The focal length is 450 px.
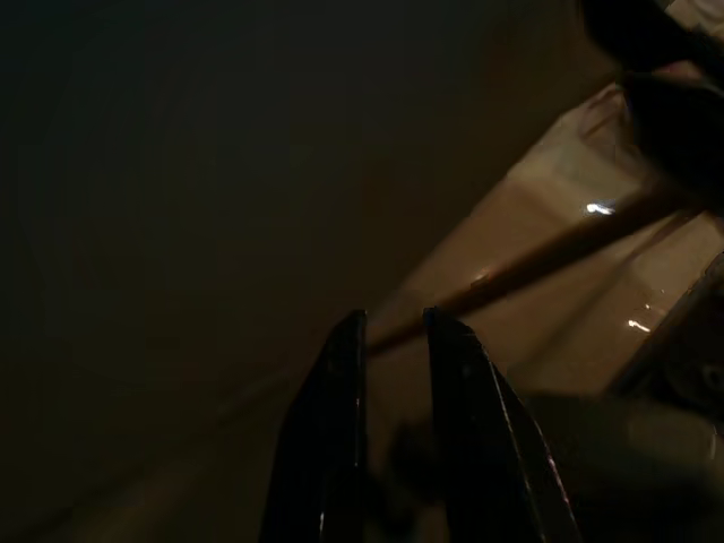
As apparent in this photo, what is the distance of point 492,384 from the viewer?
79mm

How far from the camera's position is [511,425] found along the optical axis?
0.072m

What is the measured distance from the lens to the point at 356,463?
0.226 ft

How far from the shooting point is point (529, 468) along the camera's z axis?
6.5cm

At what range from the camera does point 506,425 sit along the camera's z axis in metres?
0.071

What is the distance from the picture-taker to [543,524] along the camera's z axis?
59 millimetres
